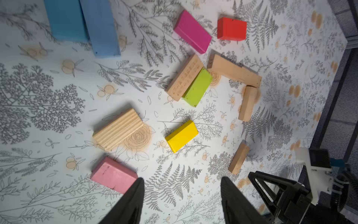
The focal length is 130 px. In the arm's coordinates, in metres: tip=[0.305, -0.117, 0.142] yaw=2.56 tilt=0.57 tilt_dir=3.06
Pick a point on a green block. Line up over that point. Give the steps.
Green block: at (197, 87)
Spot straight below the gripper: (143, 130)
Gap right in the image ≈ 0.092 m
Gap up in the image ≈ 0.062 m
Image right, in the arm's axes = (cos(yaw), sin(yaw)) = (cos(2.56), sin(2.56)) = (-0.836, 0.549)
Image up, in the arm's axes = (-sin(yaw), cos(yaw)) = (-0.549, -0.836)
Move = gap right * image right + gap up * image up = 0.092 * (-0.836, 0.549) + 0.062 * (-0.549, -0.836) = (-0.111, -0.001) m
Goal = tip + move = (0.305, -0.117) + (-0.111, -0.001) = (0.194, -0.118) m
Distance to move = sqrt((-0.111)^2 + (-0.001)^2) = 0.111 m
Lined up before moving (within 0.02 m)? 0.111 >= 0.02, so no
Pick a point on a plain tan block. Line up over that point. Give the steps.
Plain tan block: at (184, 77)
Spot straight below the gripper: (143, 130)
Gap right in the image ≈ 0.067 m
Gap up in the image ≈ 0.077 m
Image right, in the arm's axes = (cos(yaw), sin(yaw)) = (cos(2.56), sin(2.56)) = (-0.836, 0.549)
Image up, in the arm's axes = (-sin(yaw), cos(yaw)) = (-0.549, -0.836)
Move = gap right * image right + gap up * image up = 0.067 * (-0.836, 0.549) + 0.077 * (-0.549, -0.836) = (-0.098, -0.028) m
Goal = tip + move = (0.305, -0.117) + (-0.098, -0.028) = (0.207, -0.145) m
Distance to move = sqrt((-0.098)^2 + (-0.028)^2) = 0.102 m
Lined up before moving (within 0.02 m)? 0.102 >= 0.02, so no
